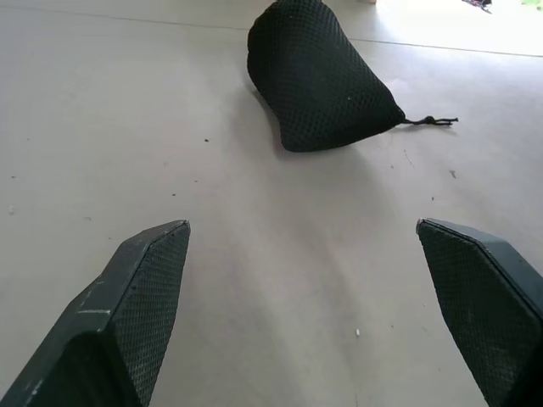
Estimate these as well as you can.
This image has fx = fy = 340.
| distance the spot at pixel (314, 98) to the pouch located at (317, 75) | 16 millimetres. |
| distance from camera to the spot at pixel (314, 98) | 200 millimetres. |
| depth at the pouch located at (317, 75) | 204 millimetres. |
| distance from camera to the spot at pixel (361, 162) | 216 millimetres. |
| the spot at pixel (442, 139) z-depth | 261 millimetres. |
